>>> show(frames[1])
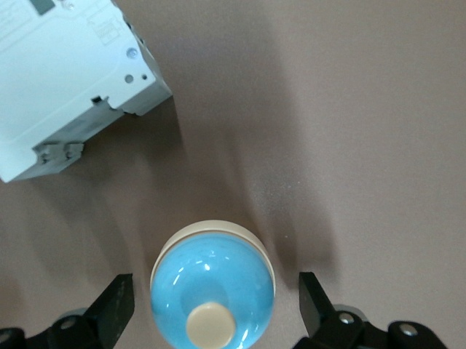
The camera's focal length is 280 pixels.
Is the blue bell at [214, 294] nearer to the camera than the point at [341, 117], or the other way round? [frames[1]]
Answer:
The blue bell at [214, 294].
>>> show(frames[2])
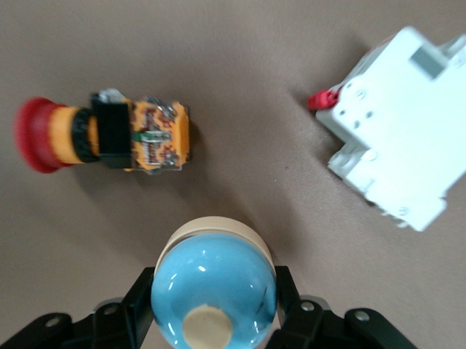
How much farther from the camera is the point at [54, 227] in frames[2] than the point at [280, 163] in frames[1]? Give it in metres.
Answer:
0.029 m.
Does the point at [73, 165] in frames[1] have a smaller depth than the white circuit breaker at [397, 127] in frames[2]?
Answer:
No.
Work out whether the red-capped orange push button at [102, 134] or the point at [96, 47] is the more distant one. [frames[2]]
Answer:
The point at [96, 47].
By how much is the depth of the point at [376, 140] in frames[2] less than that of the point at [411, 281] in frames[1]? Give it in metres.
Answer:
0.039 m.
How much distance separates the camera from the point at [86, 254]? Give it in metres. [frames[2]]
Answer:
0.177 m.
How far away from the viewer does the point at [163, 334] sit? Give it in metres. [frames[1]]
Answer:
0.127 m.
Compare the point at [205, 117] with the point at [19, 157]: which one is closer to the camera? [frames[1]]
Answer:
The point at [19, 157].
